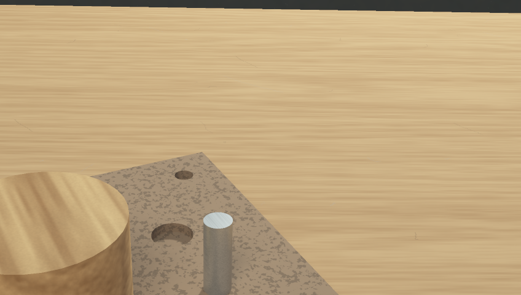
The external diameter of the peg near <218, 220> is 10 mm.
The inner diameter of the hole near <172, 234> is 16 mm.
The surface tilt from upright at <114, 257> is 0°.
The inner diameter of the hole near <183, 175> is 8 mm.
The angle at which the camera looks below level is 28°.
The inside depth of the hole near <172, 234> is 4 mm.
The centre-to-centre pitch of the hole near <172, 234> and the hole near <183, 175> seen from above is 45 mm.
